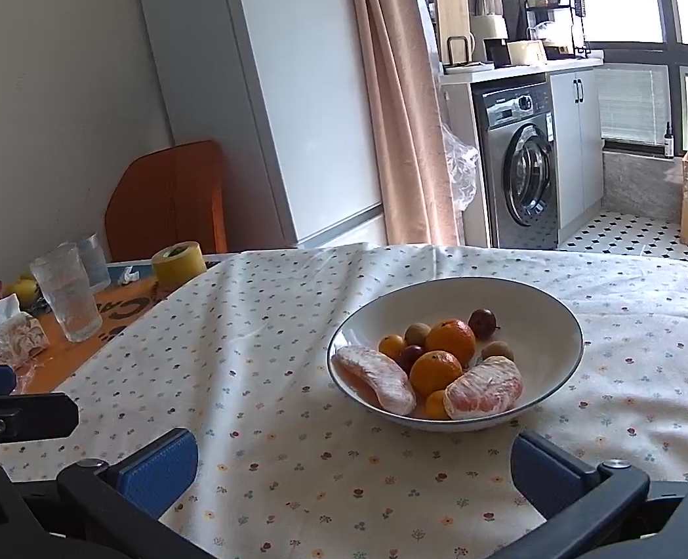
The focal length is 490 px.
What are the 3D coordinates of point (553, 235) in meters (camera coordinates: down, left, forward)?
(-0.217, -0.979, 2.150)

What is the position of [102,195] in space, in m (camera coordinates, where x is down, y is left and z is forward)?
(-0.270, 0.749, 1.379)

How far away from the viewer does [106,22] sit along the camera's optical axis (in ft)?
4.092

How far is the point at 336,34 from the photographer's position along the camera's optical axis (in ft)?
3.956

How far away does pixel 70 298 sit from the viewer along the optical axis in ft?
1.965

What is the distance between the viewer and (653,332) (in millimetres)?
378

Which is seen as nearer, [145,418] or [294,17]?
[145,418]

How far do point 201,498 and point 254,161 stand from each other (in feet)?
3.352

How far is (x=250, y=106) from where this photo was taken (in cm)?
114.0

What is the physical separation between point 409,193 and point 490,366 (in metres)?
1.114

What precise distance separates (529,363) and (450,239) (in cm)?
118.9

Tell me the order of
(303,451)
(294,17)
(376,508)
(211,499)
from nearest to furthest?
(376,508), (211,499), (303,451), (294,17)

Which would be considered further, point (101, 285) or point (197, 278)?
point (101, 285)

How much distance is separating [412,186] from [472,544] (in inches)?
48.81

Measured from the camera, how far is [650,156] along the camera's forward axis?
2306 mm

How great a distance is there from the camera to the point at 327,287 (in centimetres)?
60.4

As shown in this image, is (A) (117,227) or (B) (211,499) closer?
(B) (211,499)

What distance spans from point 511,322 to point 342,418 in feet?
0.571

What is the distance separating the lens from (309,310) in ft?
1.820

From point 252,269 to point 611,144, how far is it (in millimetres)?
2622

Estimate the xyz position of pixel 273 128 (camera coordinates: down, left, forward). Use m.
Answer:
(-0.366, 0.169, 1.135)

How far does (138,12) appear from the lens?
1.306 meters

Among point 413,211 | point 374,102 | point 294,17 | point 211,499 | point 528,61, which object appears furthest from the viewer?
point 528,61
